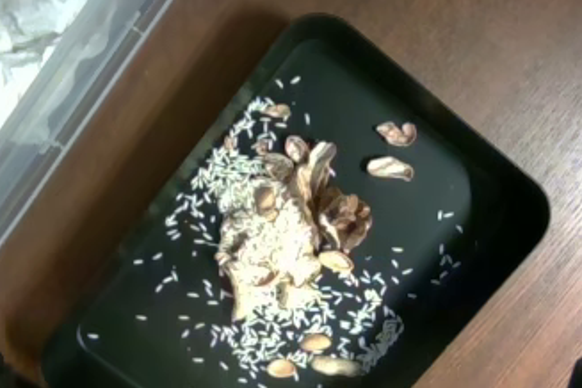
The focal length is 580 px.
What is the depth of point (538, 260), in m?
0.37
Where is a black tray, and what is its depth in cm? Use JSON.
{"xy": [121, 371], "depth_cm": 37.8}
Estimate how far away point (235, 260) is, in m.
0.36
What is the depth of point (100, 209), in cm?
36.4
